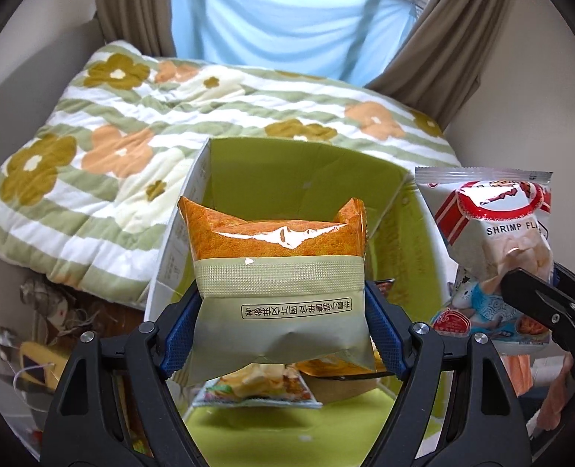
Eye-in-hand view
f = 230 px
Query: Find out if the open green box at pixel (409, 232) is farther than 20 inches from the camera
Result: no
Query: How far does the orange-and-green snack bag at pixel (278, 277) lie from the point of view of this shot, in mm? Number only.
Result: 89
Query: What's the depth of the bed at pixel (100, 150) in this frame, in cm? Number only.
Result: 48.4
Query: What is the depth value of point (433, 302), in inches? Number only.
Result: 7.6
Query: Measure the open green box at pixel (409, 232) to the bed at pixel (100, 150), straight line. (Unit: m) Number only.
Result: 0.788
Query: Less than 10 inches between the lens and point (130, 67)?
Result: no
